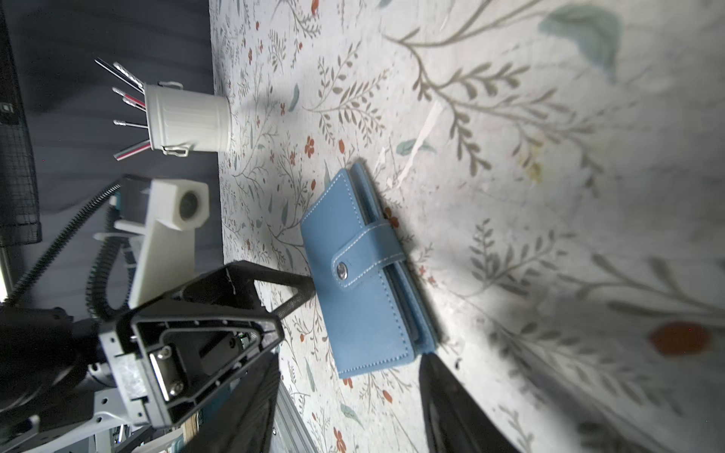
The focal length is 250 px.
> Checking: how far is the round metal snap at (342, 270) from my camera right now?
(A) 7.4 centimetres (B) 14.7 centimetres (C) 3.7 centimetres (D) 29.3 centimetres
B
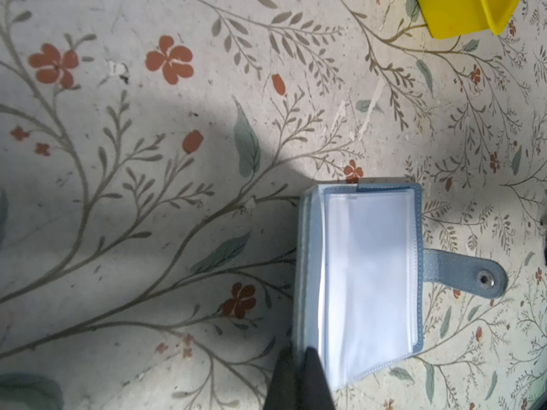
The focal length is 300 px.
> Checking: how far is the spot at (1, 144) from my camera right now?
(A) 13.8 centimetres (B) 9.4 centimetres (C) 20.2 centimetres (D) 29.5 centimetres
B
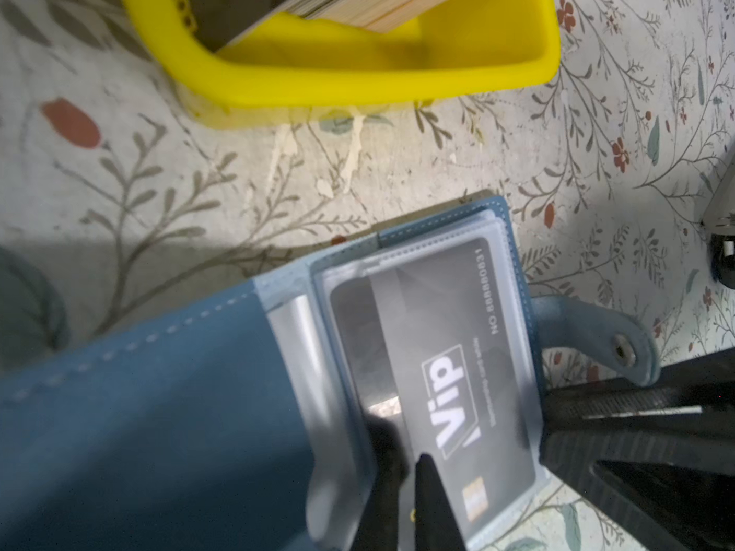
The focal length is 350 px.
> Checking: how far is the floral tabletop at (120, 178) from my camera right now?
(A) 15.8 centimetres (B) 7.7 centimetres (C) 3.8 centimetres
B
